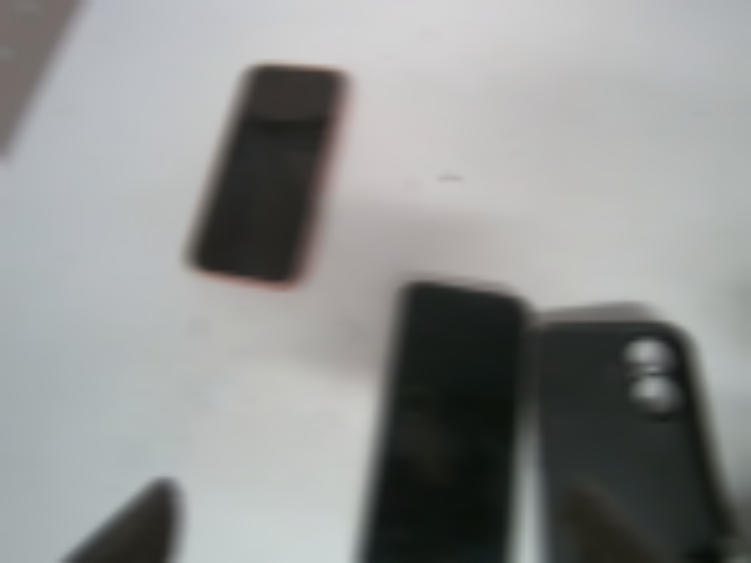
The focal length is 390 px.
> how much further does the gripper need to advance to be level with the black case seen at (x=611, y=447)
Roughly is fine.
3 inches
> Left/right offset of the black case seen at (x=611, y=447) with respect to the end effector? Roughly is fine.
Right: 5 inches
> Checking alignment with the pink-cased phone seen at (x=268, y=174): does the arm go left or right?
Left
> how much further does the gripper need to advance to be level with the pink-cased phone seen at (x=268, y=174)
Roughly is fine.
8 inches
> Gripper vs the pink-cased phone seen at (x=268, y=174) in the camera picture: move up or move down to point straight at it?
Up
